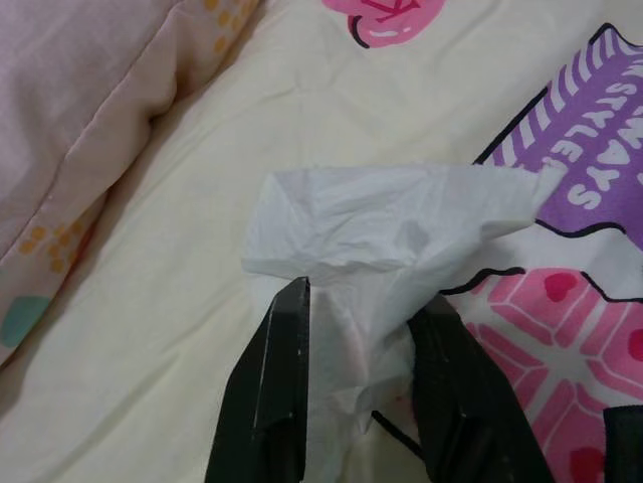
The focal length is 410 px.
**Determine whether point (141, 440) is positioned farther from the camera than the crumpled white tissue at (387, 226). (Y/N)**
Y

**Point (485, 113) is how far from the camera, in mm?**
153 mm.

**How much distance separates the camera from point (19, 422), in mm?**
I'd say 135 mm.

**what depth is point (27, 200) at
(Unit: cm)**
It's 13 cm away.

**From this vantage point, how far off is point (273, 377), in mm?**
Approximately 73 mm.

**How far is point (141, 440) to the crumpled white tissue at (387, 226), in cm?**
~10 cm

